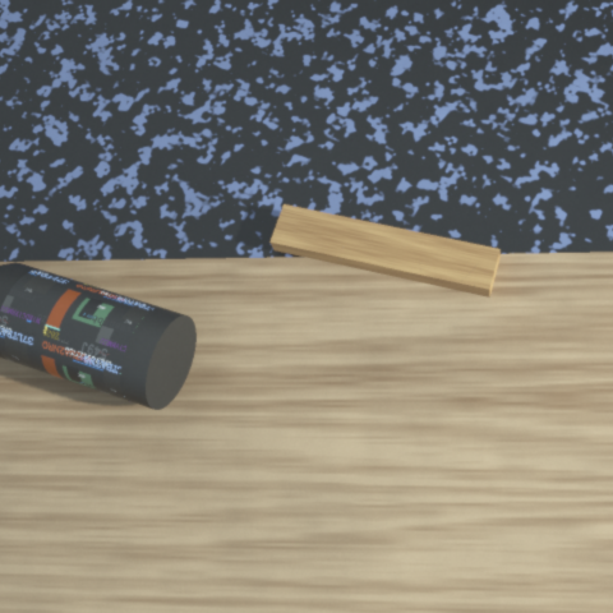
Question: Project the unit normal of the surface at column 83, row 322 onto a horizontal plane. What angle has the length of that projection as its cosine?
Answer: 90 degrees

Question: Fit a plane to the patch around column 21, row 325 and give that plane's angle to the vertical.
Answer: 65 degrees

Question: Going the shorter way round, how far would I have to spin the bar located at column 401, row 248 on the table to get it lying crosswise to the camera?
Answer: 18 degrees

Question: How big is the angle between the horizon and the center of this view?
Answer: 65 degrees

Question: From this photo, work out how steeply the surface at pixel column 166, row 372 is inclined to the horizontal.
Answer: 90 degrees

